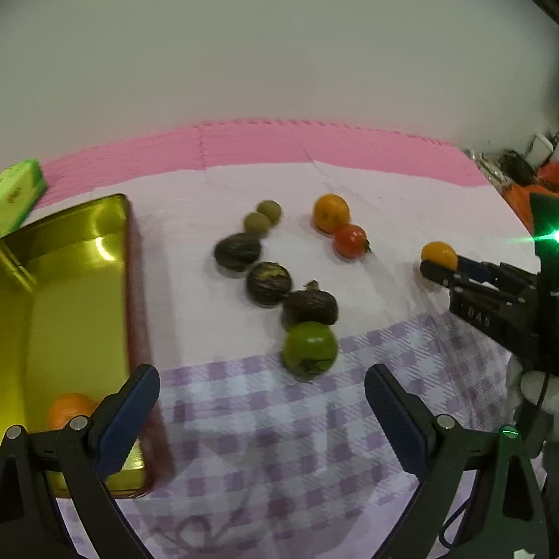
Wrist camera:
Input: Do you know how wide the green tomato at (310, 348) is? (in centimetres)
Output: 3.8
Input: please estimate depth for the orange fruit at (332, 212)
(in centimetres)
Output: 23.8
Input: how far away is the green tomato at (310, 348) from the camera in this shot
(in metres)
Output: 0.165
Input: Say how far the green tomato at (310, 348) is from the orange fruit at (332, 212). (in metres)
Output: 0.137
